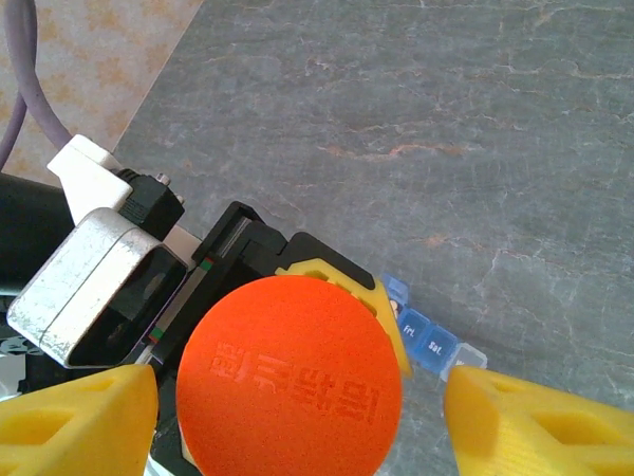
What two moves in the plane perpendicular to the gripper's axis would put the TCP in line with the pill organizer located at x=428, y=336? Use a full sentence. The alignment correction needed for the pill organizer located at x=428, y=336 in the end effector's frame is 0.121 m to the right and 0.190 m down.
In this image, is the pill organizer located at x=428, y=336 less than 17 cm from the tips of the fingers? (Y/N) N
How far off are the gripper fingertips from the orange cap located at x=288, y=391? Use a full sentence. The gap between the jaw tips and the orange cap located at x=288, y=391 is about 0.009 m.
